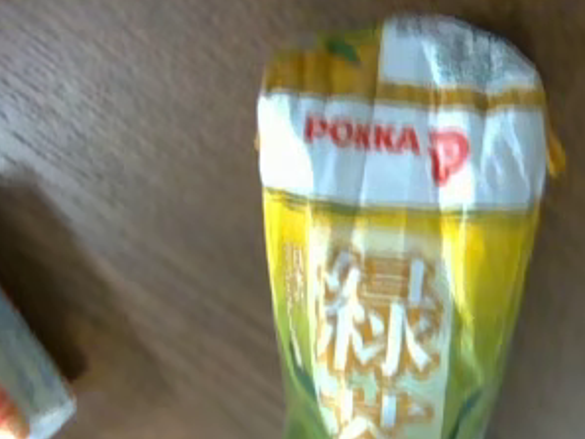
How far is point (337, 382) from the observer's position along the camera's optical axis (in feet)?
0.34

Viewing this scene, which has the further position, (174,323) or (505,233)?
(174,323)

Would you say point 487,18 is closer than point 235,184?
Yes

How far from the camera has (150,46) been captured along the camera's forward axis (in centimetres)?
16.6

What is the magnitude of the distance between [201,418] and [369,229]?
10.8cm

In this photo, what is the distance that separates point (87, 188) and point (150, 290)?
3.2 cm

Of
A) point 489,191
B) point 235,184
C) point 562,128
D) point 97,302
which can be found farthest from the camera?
point 97,302

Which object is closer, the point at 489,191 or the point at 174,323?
the point at 489,191

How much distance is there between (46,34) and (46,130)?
0.03 m

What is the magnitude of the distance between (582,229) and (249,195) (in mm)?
81

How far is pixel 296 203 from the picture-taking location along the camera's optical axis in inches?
4.19

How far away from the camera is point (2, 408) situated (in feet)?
0.57

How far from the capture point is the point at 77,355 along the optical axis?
0.20 meters

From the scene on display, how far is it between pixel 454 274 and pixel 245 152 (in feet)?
0.25

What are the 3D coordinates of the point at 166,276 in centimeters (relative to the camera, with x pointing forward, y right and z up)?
(18.0, -3.4, -1.6)

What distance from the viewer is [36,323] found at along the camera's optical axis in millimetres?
198

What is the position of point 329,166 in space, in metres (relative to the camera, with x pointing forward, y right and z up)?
(0.104, 0.006, 0.008)

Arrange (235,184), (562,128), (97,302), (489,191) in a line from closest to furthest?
(489,191) < (562,128) < (235,184) < (97,302)

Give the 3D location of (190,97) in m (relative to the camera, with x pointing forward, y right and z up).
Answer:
(0.165, -0.025, 0.030)

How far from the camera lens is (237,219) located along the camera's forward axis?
16.9 cm

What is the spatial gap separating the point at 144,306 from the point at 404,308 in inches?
4.00

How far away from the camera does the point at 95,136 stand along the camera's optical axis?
17.7cm

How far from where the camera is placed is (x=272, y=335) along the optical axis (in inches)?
6.78
